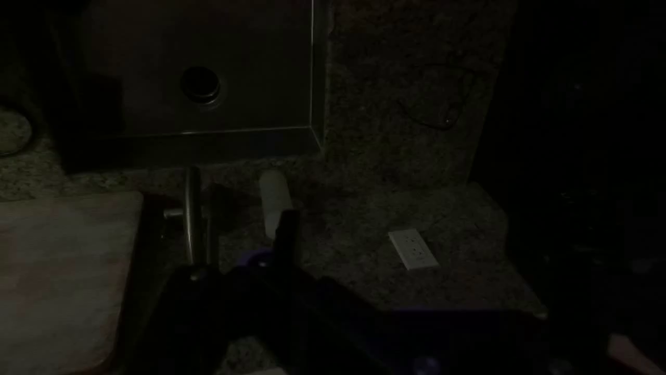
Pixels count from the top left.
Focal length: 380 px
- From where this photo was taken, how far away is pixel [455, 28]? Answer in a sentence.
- The depth is 766 mm.
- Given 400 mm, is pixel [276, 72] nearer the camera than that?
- no
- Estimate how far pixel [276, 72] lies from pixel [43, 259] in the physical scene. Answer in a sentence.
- It's about 582 mm.
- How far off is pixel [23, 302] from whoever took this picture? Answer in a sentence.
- That's 586 mm.
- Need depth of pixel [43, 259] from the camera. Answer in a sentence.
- The camera is 649 mm from pixel [43, 259].
